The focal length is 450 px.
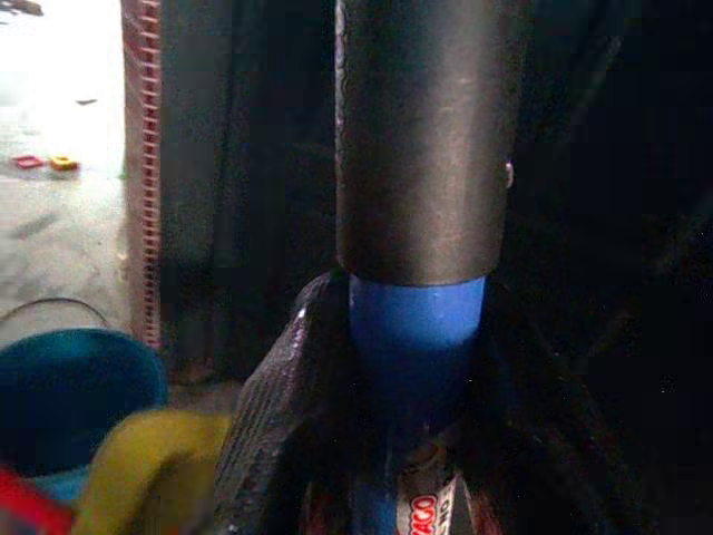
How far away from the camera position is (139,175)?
29.41 inches

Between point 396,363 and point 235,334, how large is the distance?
3.040ft

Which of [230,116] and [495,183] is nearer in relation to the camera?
[495,183]

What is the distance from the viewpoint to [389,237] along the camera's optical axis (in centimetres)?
6.1

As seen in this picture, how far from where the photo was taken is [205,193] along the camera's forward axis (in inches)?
30.38

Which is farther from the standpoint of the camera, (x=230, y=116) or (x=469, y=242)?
(x=230, y=116)

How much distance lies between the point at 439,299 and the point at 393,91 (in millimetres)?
28

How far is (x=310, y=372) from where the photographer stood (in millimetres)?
61

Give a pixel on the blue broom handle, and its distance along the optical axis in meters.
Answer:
(414, 333), 0.065 meters

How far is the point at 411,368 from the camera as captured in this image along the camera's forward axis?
0.068 m

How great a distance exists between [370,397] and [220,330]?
3.060 feet

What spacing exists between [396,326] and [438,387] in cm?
1.4

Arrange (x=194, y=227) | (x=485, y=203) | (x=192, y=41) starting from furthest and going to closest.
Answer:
(x=194, y=227) → (x=192, y=41) → (x=485, y=203)

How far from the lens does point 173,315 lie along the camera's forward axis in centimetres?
90.5

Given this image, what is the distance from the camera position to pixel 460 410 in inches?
2.87

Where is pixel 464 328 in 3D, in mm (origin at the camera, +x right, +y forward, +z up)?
(15, 67, -10)

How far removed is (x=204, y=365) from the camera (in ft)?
3.329

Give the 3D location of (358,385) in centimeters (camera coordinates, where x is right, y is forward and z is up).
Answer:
(0.0, 7.0, -1.9)
